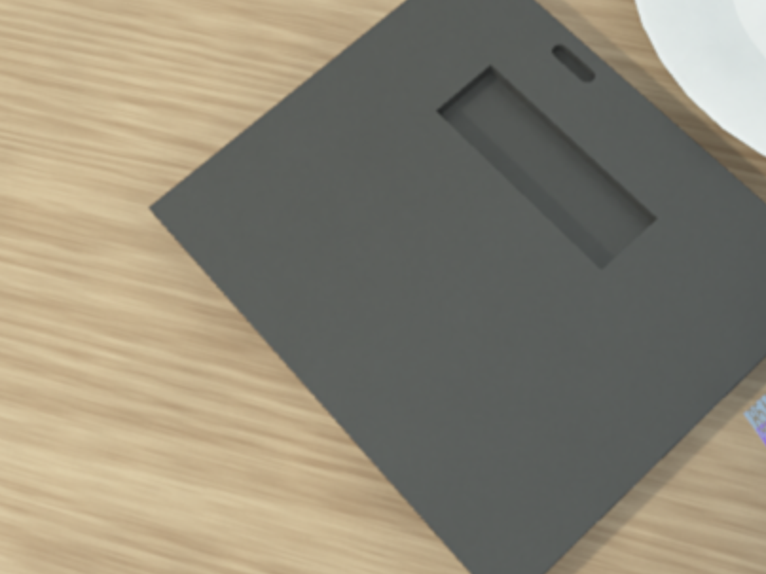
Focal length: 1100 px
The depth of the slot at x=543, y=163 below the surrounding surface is 0.7 cm.
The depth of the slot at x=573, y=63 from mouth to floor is 0.5 cm.
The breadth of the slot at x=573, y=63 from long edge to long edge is 0.7 cm.
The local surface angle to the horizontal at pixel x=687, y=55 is 23 degrees.
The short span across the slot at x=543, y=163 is 3.0 cm.
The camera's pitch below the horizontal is 72 degrees.
